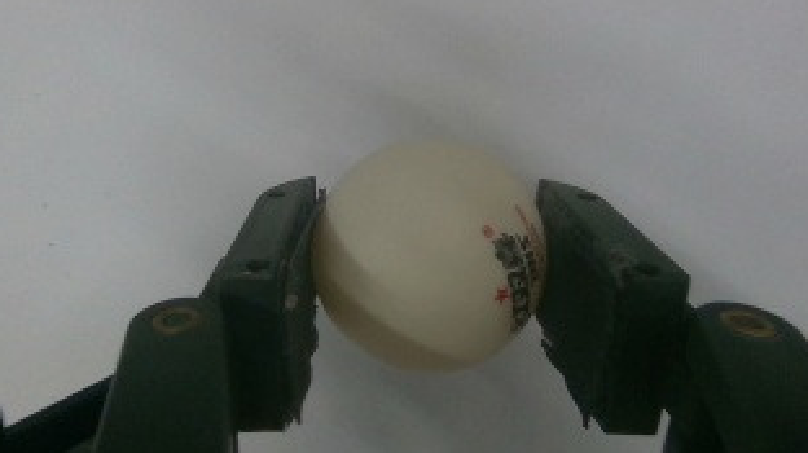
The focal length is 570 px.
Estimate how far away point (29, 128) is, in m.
0.15
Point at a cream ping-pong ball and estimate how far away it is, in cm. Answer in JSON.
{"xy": [423, 267], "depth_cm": 7.7}
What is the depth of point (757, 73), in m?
0.16
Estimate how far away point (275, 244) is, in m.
0.08
